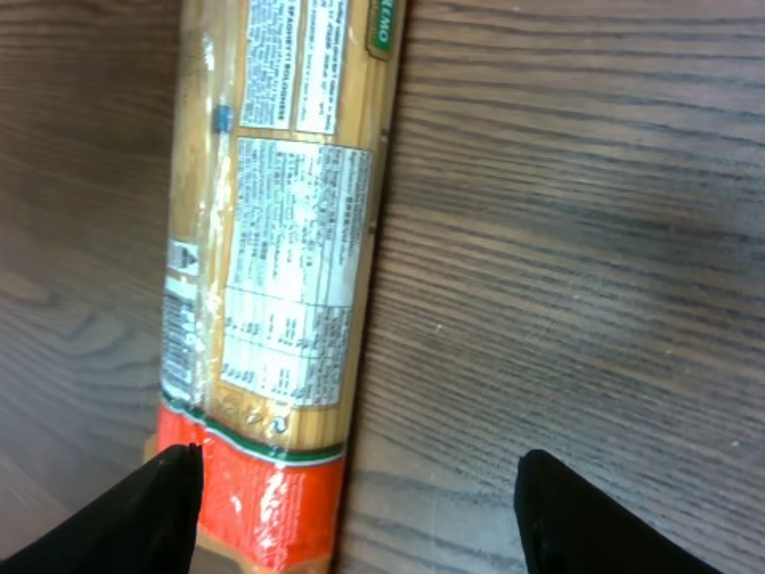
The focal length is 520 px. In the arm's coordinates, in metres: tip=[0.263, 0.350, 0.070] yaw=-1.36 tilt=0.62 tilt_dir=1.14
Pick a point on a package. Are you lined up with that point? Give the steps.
Package: at (287, 61)
Going straight down, the gripper lands at: (484, 381)
Offset right in the picture: about -0.051 m
Offset up in the picture: about 0.096 m
Picture right, in the arm's axes = (cos(yaw), sin(yaw)) = (cos(-1.36), sin(-1.36)) = (0.209, -0.978)
Picture up, in the arm's axes = (-sin(yaw), cos(yaw)) = (0.978, 0.209)
Move = offset right * picture right + offset up * picture up = -0.051 * (0.209, -0.978) + 0.096 * (0.978, 0.209) = (0.083, 0.070) m
Goal = tip + move = (0.263, 0.350) + (0.083, 0.070) = (0.346, 0.420) m
Length of the move = sqrt(0.083^2 + 0.070^2) = 0.109 m
Lined up (within 0.02 m)? 0.109 >= 0.02, so no
